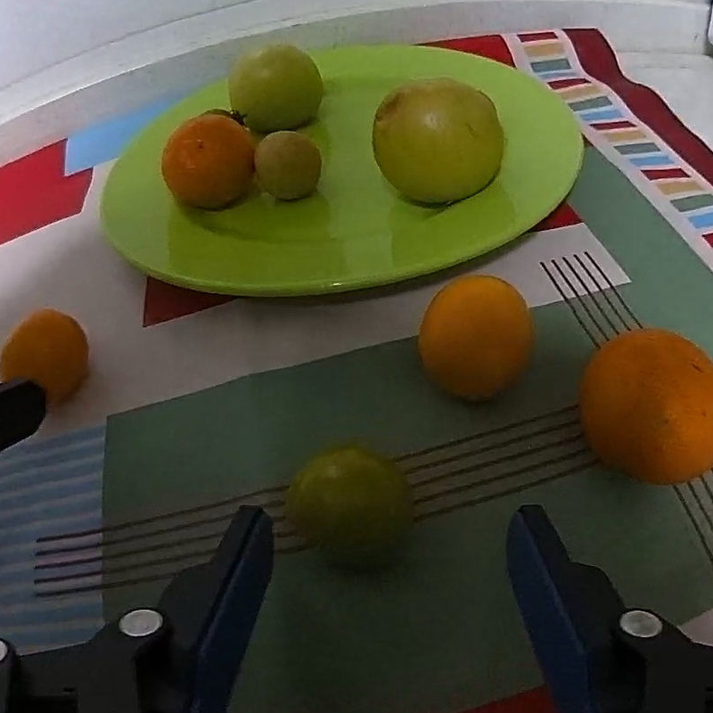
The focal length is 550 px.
pos of the green citrus relative to cam, x right, y up, z backward, in mm
-8, -29, -117
